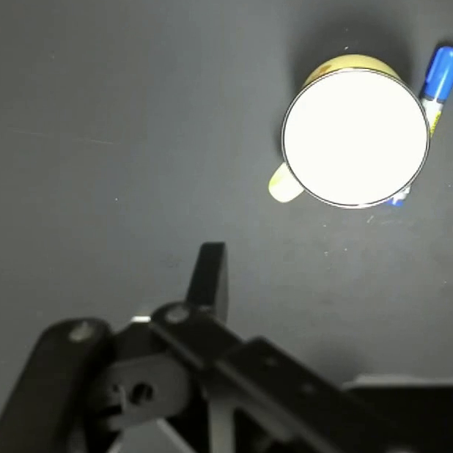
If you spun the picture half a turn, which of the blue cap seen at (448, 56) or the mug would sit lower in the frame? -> The blue cap
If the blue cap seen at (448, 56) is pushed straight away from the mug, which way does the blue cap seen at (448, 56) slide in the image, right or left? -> Right
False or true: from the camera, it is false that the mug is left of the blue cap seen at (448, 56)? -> False
